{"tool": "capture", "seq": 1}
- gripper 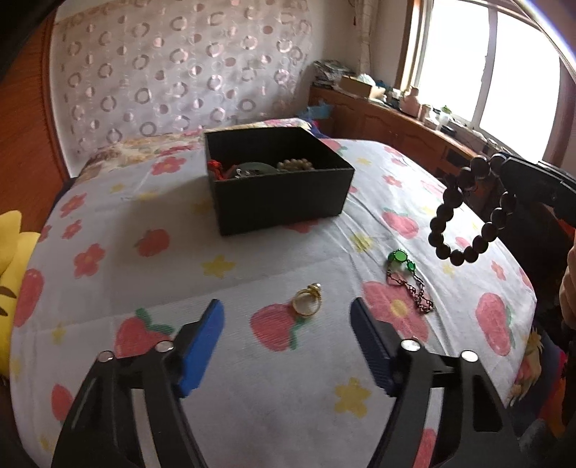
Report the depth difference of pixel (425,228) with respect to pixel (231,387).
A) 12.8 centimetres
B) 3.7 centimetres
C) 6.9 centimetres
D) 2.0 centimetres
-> A) 12.8 centimetres
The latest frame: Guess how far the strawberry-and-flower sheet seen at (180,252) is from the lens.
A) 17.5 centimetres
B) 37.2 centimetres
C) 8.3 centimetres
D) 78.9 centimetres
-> A) 17.5 centimetres
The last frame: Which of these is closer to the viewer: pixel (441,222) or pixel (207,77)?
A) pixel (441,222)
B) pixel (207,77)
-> A) pixel (441,222)
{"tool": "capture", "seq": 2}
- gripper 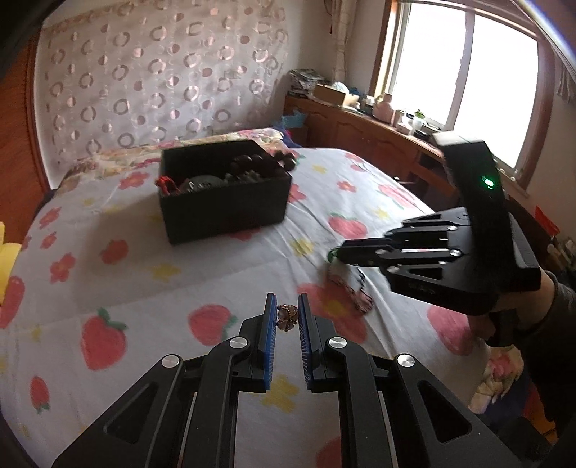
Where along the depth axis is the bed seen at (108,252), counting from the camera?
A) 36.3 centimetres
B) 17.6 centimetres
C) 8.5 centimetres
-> B) 17.6 centimetres
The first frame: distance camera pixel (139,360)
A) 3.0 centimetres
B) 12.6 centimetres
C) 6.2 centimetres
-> C) 6.2 centimetres
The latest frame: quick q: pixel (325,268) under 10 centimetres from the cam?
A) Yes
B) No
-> B) No
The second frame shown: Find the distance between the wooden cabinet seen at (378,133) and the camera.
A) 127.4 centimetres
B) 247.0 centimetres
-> A) 127.4 centimetres
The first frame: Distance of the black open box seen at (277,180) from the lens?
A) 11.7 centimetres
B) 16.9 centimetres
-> B) 16.9 centimetres
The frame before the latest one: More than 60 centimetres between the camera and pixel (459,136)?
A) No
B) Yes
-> B) Yes
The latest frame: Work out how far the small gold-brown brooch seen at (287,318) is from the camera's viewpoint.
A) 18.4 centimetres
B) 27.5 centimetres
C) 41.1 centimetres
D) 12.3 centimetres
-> D) 12.3 centimetres
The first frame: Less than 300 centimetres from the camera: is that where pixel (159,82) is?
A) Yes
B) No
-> A) Yes
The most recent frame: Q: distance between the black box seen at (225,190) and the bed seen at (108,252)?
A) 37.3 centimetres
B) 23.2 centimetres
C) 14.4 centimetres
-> C) 14.4 centimetres
